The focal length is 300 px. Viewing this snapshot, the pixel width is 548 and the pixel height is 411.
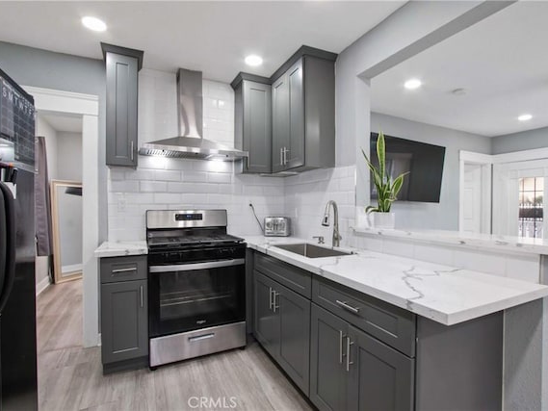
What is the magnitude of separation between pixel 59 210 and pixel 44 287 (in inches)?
45.0

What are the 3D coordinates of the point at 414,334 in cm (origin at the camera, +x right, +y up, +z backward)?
(51, -47, -105)

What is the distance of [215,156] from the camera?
2856mm

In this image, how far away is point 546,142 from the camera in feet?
15.1

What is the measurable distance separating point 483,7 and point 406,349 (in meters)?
1.66

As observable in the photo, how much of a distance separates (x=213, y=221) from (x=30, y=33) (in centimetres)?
200

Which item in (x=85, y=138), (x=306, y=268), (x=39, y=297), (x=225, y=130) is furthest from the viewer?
(x=39, y=297)

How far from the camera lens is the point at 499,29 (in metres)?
2.12

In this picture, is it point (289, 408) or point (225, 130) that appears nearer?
point (289, 408)

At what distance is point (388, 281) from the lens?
1302mm

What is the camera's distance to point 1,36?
2.34 metres

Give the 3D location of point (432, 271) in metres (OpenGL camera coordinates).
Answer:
(0.82, -0.34, -1.50)

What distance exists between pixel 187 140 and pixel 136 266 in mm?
1151

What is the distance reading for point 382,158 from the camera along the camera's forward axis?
2132 millimetres

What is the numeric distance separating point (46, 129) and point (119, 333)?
3618mm

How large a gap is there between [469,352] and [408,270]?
0.44 metres

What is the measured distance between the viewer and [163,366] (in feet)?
7.49

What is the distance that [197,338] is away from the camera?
234cm

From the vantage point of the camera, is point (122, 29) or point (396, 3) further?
point (122, 29)

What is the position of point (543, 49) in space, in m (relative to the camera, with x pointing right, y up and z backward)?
(2.24, 1.29, -2.37)

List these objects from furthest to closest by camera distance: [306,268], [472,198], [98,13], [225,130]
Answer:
[472,198], [225,130], [98,13], [306,268]

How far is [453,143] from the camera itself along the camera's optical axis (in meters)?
4.83

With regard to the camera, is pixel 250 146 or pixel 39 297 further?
pixel 39 297
